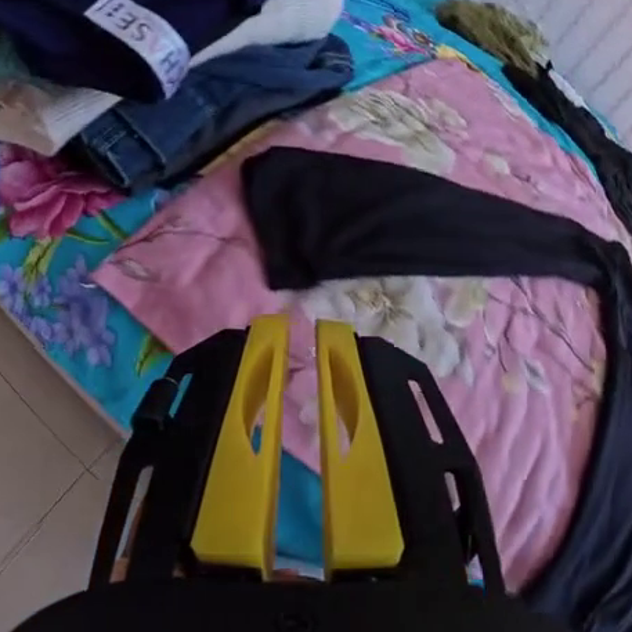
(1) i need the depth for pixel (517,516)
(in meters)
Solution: 0.261 m, roughly.
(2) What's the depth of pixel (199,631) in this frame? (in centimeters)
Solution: Roughly 4.3 cm.
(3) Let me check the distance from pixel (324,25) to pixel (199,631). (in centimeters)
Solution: My estimate is 42.8 cm.
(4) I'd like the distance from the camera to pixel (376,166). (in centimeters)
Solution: About 34.5 cm from the camera.
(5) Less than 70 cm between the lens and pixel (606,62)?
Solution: nope
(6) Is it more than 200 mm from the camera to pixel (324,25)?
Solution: yep
